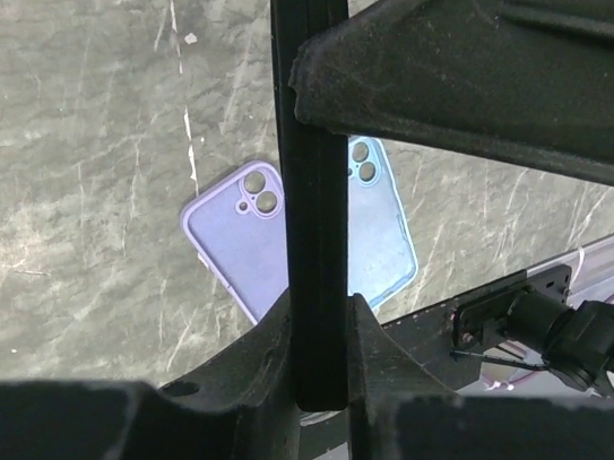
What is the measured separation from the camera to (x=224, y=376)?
0.08m

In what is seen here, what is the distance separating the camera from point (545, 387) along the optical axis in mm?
659

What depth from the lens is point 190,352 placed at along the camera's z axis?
370 mm

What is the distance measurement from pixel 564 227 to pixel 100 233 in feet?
1.69

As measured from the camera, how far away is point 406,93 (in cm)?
8.3

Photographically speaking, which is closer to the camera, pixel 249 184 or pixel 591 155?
pixel 591 155

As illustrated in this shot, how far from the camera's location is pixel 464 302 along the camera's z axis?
20.17 inches

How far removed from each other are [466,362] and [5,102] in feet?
1.61

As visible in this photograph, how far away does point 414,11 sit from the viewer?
8.0 cm

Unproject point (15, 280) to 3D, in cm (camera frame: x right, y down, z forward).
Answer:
(-17.0, 3.0, 29.9)

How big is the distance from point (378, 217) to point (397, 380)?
342 mm

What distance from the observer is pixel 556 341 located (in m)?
0.47

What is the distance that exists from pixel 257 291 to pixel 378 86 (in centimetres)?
30.9

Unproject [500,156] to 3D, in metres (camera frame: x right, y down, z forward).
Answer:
(0.034, -0.013, 0.083)

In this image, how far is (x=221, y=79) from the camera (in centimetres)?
32.1

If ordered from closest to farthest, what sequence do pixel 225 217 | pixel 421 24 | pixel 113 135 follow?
pixel 421 24
pixel 113 135
pixel 225 217

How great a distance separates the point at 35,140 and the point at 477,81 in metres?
0.27

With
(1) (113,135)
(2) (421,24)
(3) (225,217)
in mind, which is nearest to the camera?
(2) (421,24)

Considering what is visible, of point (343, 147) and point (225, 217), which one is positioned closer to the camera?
point (343, 147)

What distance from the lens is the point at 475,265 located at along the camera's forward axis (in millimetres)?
506

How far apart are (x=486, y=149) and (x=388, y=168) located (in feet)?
1.04

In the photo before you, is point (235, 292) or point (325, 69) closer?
point (325, 69)

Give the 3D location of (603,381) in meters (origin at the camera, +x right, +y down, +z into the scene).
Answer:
(0.274, 0.140, 0.424)
